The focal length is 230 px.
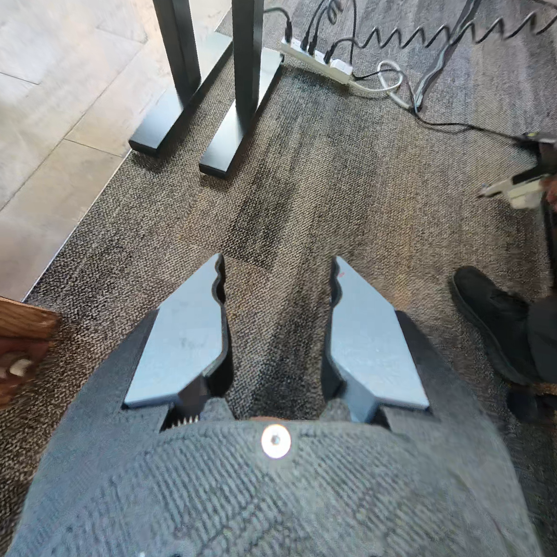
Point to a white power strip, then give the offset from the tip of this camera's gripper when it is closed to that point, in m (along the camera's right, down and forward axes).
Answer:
[316,57], offset (0.130, -0.740, 0.645)

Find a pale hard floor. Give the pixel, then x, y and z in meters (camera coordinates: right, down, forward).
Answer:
[45,90], at (-0.653, -0.526, 0.655)

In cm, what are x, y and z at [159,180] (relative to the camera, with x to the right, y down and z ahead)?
(-31.3, -25.7, 61.3)

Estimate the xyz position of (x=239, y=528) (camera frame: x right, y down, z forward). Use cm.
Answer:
(-0.6, 4.2, 3.9)

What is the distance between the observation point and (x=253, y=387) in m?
0.491

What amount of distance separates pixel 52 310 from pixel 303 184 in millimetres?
664

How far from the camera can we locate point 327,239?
2.064ft

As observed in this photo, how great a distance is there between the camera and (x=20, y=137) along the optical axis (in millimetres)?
597

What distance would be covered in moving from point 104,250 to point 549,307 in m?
0.974

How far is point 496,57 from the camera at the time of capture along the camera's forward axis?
1031 mm

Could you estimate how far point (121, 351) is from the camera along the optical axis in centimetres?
7.4

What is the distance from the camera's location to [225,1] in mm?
885

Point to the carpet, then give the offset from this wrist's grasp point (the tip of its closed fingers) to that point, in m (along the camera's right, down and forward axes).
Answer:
(301, 180), offset (0.067, -0.269, 0.527)

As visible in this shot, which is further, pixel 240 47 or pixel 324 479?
pixel 240 47

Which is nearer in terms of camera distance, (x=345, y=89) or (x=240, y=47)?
(x=240, y=47)

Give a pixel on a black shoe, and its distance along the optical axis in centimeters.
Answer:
(488, 319), 57.1 centimeters

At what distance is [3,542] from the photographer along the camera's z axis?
14.18 inches

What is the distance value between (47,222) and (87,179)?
0.140 metres

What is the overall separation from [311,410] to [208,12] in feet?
4.397

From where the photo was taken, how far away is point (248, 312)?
53.9cm

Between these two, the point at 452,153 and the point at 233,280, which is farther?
the point at 452,153
